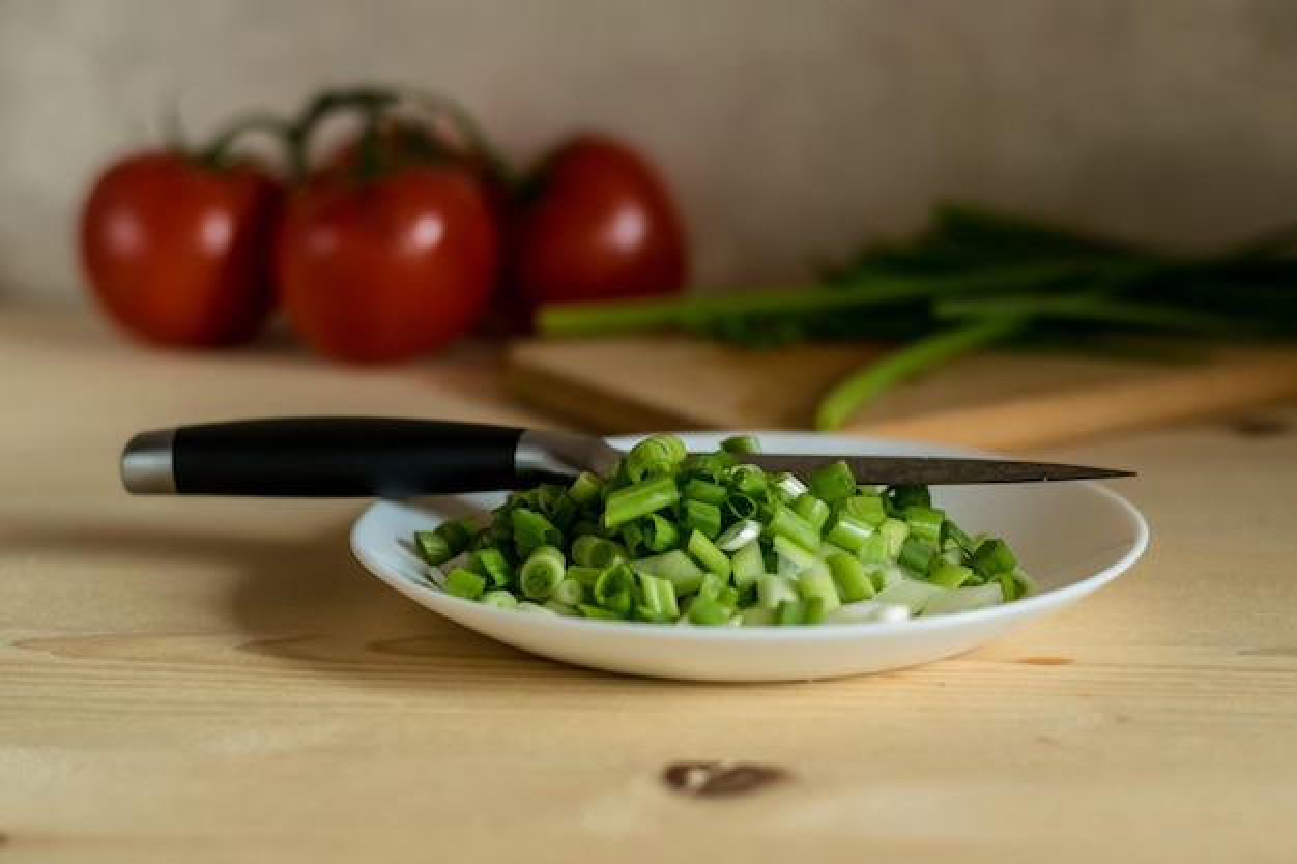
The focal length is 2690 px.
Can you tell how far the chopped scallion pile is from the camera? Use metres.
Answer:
0.574
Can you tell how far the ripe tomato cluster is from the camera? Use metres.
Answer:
0.903
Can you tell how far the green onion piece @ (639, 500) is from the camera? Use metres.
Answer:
0.577
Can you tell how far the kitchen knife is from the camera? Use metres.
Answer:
0.628
